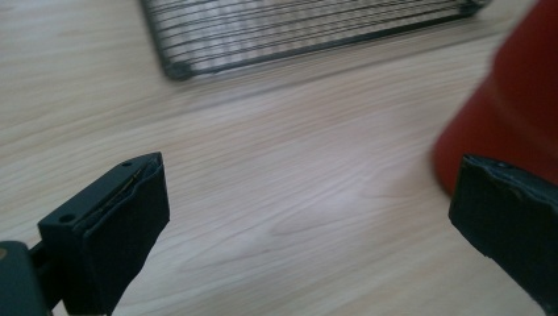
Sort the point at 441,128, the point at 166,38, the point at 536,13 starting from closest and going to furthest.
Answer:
the point at 536,13
the point at 441,128
the point at 166,38

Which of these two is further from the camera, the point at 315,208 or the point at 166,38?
the point at 166,38

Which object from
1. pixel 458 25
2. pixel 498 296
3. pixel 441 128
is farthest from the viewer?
pixel 458 25

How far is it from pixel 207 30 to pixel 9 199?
0.618ft

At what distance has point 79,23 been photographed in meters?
0.251

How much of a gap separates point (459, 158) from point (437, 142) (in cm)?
2.8

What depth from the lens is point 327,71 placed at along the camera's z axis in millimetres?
236

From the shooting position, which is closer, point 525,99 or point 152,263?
point 525,99

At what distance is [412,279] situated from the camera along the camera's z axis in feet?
0.498

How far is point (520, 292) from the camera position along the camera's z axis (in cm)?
15.2

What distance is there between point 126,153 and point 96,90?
6.6cm

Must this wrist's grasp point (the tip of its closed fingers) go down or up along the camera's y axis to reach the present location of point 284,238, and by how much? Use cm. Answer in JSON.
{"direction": "down", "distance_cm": 4.3}

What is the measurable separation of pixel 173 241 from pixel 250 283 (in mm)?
48

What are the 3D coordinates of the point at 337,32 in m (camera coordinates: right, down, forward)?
(0.055, -0.118, 0.266)

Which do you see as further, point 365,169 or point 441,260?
point 365,169

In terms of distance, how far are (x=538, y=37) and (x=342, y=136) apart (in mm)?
110

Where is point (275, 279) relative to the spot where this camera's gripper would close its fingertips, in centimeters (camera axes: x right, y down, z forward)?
(-1.2, 6.1, 3.6)

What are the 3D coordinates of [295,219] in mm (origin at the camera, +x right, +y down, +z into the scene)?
(9, 35, 166)

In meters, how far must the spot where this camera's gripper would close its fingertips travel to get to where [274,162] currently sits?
0.075

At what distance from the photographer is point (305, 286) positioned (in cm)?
14.7

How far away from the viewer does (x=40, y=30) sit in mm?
242

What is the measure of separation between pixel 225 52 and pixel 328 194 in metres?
0.150

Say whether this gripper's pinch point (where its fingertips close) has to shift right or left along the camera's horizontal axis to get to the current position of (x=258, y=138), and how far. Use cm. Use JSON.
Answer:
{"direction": "left", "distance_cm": 2.4}

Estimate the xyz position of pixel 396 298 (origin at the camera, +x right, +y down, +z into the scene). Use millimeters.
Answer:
(61, 72, 146)

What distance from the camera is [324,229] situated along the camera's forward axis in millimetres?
164

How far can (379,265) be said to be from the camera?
0.155 meters

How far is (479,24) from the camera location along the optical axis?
29.1 centimetres
